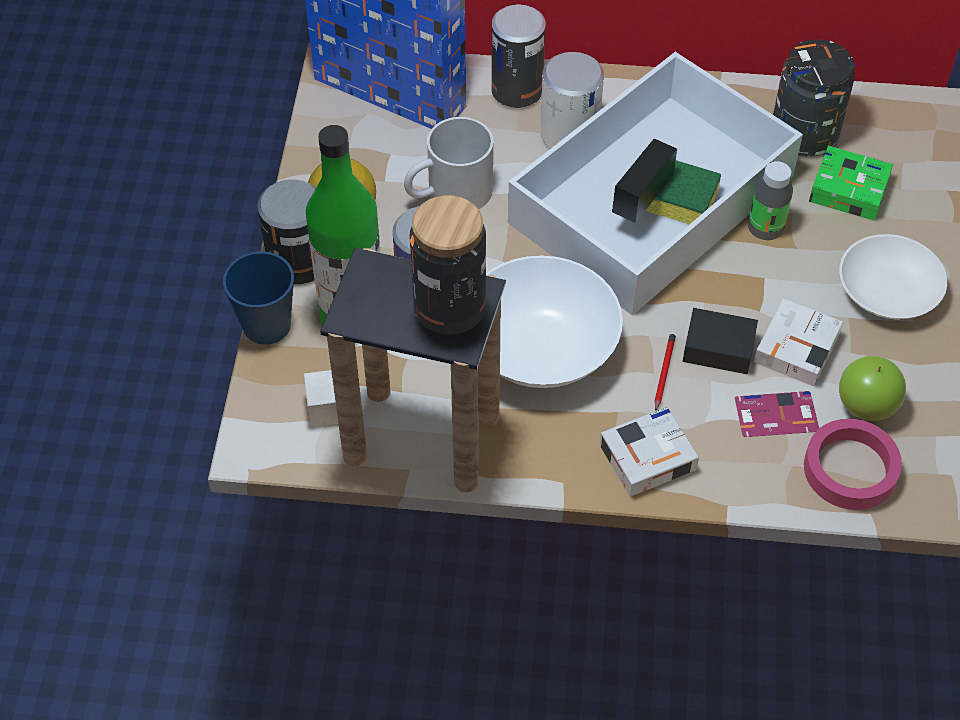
What's the depth of the can at (x=569, y=94) in this frame? Reply in plain English.
The distance between the camera and the can at (x=569, y=94) comes out to 194 centimeters.
Check the photo: how much farther is the spot at pixel (x=893, y=52) than the cube at (x=320, y=398)? Reply in plain English.
From the camera, the spot at pixel (x=893, y=52) is more distant than the cube at (x=320, y=398) by 49 centimeters.
What's the distance from my viewpoint to the card at (x=776, y=414)? Reply in plain English.
From the lens, the card at (x=776, y=414) is about 180 centimeters away.
The spot at pixel (x=81, y=8) and the pen at (x=664, y=370): which is further from the camera? Reply in plain English.
Of the spot at pixel (x=81, y=8) and the pen at (x=664, y=370), the one farther from the camera is the spot at pixel (x=81, y=8).
does the spot at pixel (x=473, y=419) sit closer to the lens than the spot at pixel (x=560, y=81) does
Reply YES or NO.
YES
